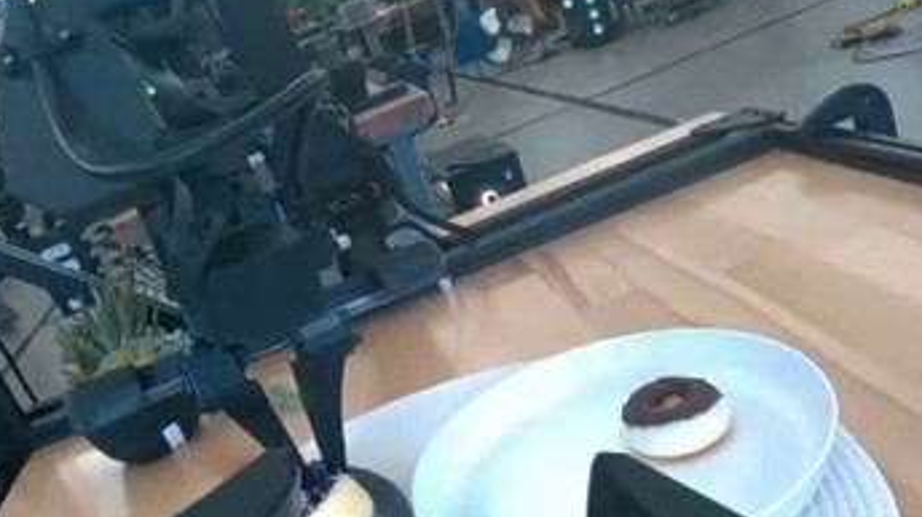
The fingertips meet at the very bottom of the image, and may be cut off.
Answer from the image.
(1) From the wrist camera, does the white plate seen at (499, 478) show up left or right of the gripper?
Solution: right
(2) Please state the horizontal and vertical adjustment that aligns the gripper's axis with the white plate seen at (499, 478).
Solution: 5.4 centimeters to the right, then 15.8 centimeters down
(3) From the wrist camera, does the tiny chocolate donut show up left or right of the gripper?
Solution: right
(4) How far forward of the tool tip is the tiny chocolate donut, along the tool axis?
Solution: roughly 28.1 centimeters
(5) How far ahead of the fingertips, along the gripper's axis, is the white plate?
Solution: roughly 29.9 centimeters
